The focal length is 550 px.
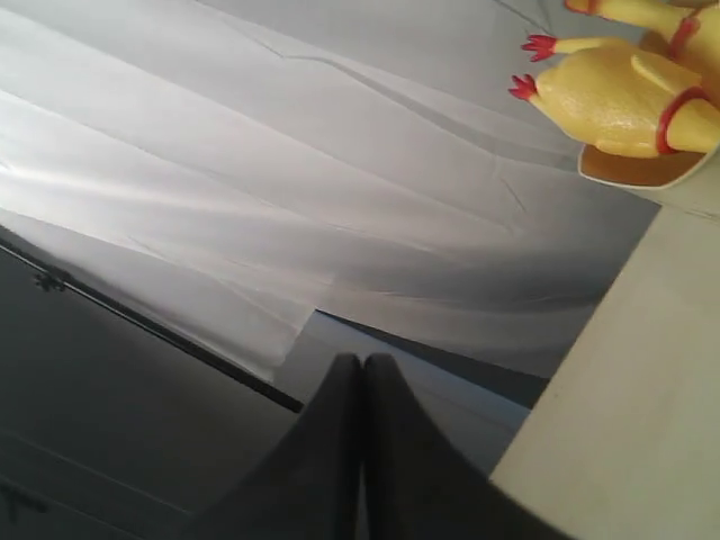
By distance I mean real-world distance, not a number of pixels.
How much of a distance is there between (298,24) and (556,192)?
432 mm

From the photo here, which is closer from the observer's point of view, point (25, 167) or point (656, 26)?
point (656, 26)

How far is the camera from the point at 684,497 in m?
0.402

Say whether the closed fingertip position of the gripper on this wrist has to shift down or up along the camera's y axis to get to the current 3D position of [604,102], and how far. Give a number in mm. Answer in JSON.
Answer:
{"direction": "up", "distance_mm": 143}

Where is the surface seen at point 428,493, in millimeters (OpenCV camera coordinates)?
(9, 31, 69)

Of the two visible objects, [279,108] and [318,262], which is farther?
[318,262]

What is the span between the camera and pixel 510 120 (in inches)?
30.24

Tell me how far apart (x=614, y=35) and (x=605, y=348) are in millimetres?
405

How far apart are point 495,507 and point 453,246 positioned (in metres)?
0.803

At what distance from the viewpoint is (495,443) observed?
1.166m

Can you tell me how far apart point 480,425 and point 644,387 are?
2.263ft

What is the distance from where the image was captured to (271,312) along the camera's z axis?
0.933 m

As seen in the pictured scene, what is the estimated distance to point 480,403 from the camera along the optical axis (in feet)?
3.681

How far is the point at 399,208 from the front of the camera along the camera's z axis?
2.740ft

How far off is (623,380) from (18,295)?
1.054 meters

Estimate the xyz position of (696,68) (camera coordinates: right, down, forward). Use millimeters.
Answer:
(260, -136, 431)

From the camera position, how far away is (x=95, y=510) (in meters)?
1.258

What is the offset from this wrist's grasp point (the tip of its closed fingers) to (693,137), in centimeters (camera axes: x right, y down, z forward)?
(23.8, -10.8, 28.0)

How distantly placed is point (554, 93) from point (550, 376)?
2.204 feet

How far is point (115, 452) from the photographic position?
1.188 meters

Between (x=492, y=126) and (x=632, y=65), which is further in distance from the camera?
(x=492, y=126)

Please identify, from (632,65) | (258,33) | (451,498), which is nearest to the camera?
(451,498)

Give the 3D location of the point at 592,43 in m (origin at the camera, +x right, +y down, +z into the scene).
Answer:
(0.205, -0.177, 0.491)

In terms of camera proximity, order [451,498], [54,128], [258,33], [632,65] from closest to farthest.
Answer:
[451,498] → [632,65] → [258,33] → [54,128]

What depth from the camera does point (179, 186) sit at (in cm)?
86.2

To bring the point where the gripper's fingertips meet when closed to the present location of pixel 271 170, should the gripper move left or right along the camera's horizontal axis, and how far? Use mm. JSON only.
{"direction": "left", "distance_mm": 132}

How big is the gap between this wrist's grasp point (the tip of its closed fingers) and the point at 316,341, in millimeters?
872
